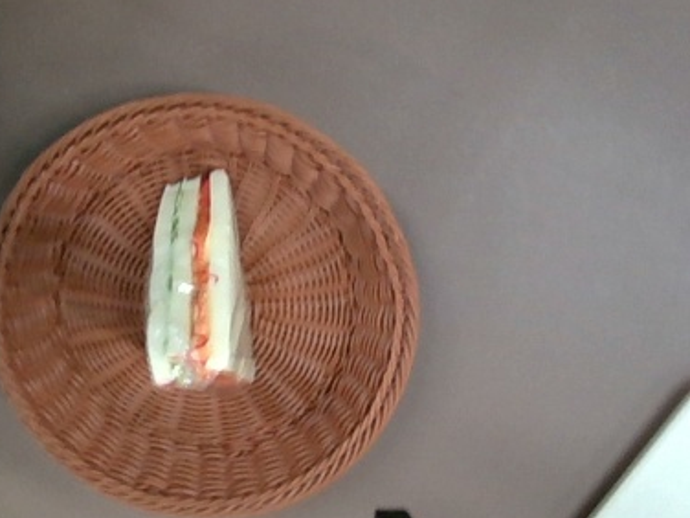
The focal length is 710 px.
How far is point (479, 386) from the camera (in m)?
0.528
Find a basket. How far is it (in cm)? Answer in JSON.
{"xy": [39, 386], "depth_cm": 51.0}
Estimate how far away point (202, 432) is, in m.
0.532
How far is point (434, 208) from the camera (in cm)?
50.3
